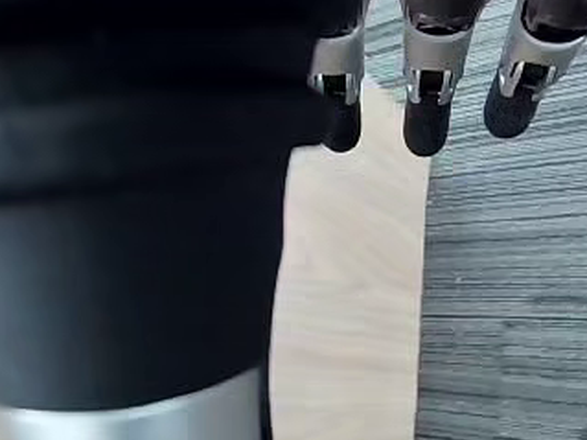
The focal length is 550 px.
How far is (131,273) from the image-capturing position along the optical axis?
59mm

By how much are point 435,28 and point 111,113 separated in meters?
0.100

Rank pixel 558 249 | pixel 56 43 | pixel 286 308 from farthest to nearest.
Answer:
pixel 558 249 → pixel 286 308 → pixel 56 43

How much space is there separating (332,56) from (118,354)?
9.4cm

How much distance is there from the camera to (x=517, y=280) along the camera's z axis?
2.055ft

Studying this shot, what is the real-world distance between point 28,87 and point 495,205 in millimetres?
674

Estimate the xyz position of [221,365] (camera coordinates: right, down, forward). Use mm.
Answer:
(-9, 18, 68)

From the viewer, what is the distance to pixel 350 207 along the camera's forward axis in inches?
22.44

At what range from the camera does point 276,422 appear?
0.466 meters

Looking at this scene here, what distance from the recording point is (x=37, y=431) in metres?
0.064

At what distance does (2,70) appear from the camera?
0.053 metres

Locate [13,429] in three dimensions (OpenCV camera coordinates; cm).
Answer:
(-3.3, 2.5, 6.7)

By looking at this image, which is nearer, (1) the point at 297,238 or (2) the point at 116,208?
(2) the point at 116,208

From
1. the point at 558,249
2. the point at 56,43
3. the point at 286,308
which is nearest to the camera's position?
the point at 56,43

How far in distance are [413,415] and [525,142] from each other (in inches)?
14.29

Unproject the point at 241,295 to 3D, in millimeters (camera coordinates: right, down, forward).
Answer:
(-6, 9, 67)

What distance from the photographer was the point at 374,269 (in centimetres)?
60.5

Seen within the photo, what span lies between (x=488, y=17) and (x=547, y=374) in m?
0.473

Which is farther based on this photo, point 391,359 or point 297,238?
point 391,359

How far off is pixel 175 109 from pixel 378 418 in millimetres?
595

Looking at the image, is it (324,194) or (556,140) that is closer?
(324,194)

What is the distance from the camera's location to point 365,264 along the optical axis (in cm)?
59.1

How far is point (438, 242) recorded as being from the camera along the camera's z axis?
70.3 centimetres
